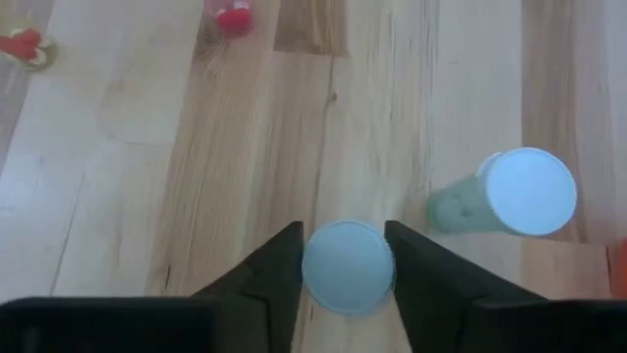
Prompt: I want to know how far the surface at (468, 58) is from the camera. (in millimetres) Digits only.
Response: 167

Prompt: If you measured straight from the surface at (120, 94) to the surface at (275, 98) with a ruler, what would you get? (in millimetres) Digits only.
Response: 85

Prompt: depth from camera for the surface at (432, 96)
(in millimetres) Digits only.
Response: 164

Prompt: What's the 3D distance the surface at (468, 58) to the surface at (145, 59)? (in millimetres) Digits only.
Response: 175

Prompt: depth from camera for the surface at (145, 59)
(in millimetres) Digits only.
Response: 173

Prompt: quick q: the surface at (120, 94) under 70 millimeters from the cam? Return a boolean.
Response: False

Prompt: Please tell me the depth of the surface at (388, 137) as seen from the camera. (in millimetres) Digits only.
Response: 160

Prompt: What is the direct line distance between the surface at (330, 106) and the surface at (432, 96)? (in millimetres) Digits only.
Response: 53

